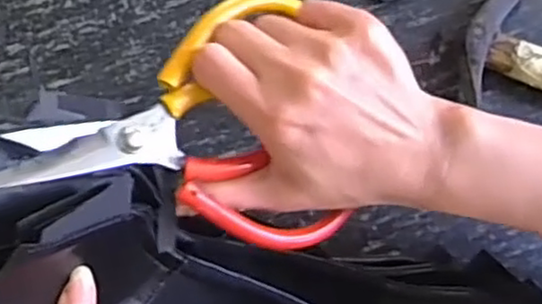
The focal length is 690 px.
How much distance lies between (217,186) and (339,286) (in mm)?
113

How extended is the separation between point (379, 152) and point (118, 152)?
4.60 inches

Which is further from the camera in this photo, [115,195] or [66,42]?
[66,42]

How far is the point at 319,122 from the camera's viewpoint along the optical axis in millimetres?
309

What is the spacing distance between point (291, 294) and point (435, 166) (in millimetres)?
116

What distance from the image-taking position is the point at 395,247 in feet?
1.513

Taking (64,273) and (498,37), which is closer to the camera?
(64,273)

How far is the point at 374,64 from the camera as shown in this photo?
316mm

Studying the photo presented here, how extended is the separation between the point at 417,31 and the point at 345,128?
0.219m

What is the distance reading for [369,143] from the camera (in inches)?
12.51

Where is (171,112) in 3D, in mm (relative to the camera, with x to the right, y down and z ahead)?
(-45, -18, 314)

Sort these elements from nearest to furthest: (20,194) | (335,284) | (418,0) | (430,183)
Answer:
(20,194)
(430,183)
(335,284)
(418,0)

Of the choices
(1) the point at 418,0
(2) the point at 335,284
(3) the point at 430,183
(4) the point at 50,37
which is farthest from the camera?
(1) the point at 418,0

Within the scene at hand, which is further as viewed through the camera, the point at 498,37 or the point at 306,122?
the point at 498,37

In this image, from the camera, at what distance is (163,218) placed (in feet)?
1.071

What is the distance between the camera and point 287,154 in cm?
31.5

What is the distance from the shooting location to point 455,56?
1.640 feet

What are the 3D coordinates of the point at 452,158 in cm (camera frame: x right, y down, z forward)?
(8.2, 0.3, 32.7)

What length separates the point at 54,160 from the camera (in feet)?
0.939

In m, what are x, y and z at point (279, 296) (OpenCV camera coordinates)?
(0.005, 0.081, 0.390)

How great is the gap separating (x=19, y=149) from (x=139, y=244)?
0.085 m

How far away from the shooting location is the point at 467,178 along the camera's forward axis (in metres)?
0.331

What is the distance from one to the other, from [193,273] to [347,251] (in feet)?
0.433
